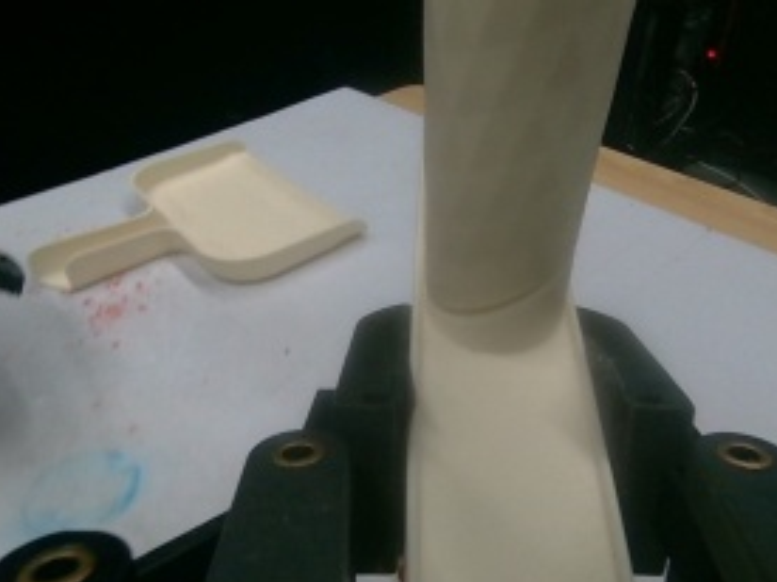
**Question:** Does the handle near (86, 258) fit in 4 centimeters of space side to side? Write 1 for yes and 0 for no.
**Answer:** 1

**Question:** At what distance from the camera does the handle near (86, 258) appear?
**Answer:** I'd say 37.2 centimeters.

